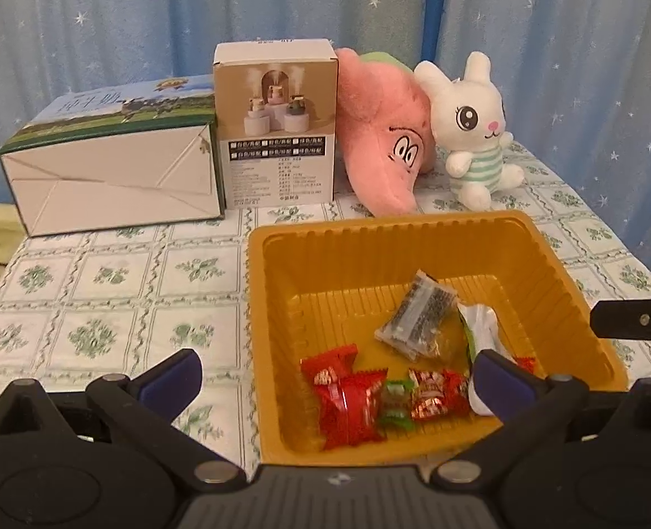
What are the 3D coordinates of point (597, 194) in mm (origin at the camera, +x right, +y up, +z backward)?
(604, 152, -770)

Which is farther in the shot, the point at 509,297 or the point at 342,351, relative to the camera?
the point at 509,297

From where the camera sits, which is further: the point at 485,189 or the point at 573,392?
the point at 485,189

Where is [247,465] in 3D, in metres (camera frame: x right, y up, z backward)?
(-0.056, -0.144, -0.269)

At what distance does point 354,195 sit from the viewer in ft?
1.706

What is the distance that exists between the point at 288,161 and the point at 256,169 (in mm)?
38

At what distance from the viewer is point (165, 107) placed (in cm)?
42.8

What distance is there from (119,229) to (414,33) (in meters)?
0.507

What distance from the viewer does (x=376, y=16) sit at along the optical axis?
540mm

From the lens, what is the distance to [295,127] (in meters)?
0.438

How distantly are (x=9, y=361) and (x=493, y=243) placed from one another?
1.606ft

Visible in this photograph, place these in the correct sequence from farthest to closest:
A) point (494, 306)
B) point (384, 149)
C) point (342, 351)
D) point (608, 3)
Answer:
point (608, 3) → point (384, 149) → point (494, 306) → point (342, 351)

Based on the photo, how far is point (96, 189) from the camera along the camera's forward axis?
16.50 inches

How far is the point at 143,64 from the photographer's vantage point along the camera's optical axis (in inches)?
26.06

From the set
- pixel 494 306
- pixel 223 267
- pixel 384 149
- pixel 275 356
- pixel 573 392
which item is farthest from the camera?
pixel 384 149

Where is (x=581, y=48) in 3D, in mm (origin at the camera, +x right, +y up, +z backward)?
(472, 398, -585)

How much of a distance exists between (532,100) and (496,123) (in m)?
0.319

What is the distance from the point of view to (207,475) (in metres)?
0.061

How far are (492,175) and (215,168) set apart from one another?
0.334m

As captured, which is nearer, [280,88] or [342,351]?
[342,351]

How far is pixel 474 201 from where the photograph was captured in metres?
0.473

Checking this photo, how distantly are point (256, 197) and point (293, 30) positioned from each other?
1.157ft

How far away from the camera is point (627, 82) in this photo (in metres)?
0.601
